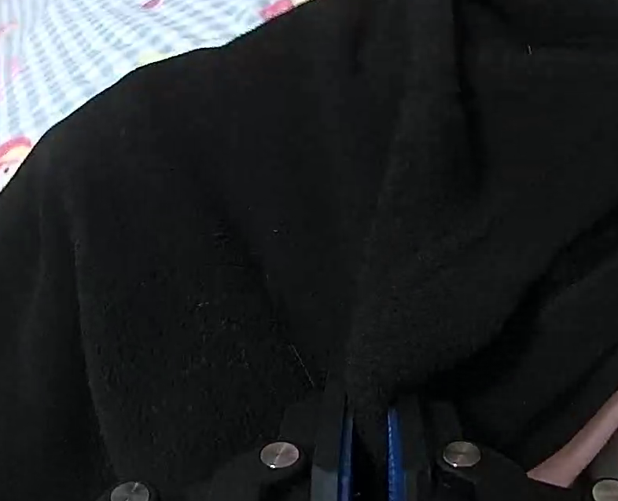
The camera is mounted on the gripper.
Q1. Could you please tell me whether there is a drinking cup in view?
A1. No, there is no drinking cup in view.

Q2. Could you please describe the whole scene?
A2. A large piece of black, soft-looking fabric with loose folds fills most of the view, lying over a light checked fabric with colourful prints that shows at the upper left. The dark jaws of a gripper, with blue inner edges and round metal fasteners, reach in from the bottom. A bit of what looks like skin is visible at the lower right.

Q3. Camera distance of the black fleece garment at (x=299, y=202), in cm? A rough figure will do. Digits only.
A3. 14

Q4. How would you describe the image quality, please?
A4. Slightly soft, with dark, low-contrast folds.

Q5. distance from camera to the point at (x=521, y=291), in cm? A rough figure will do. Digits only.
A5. 11

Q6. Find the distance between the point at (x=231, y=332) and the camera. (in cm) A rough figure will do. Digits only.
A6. 13

